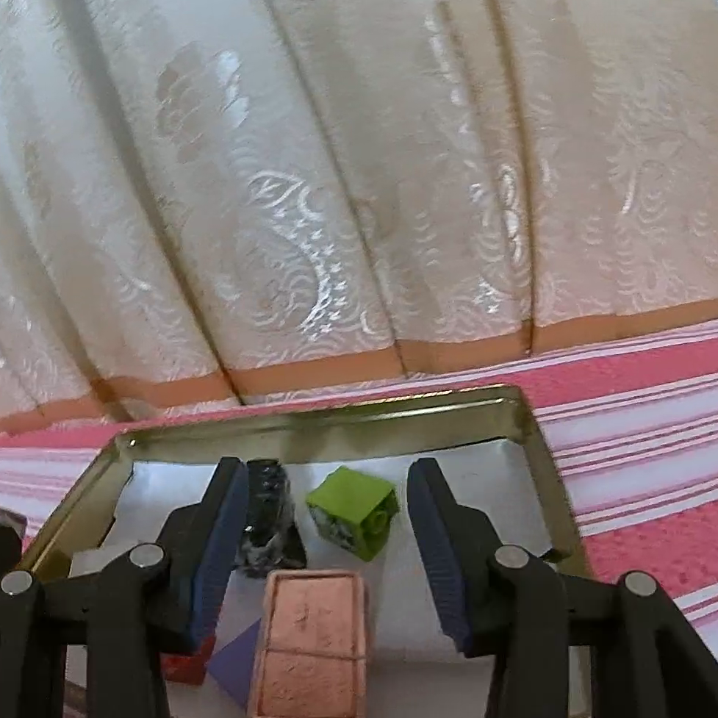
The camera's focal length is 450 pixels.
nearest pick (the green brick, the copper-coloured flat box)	the copper-coloured flat box
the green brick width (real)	46 mm
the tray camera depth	220 mm
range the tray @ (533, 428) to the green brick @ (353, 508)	104 mm
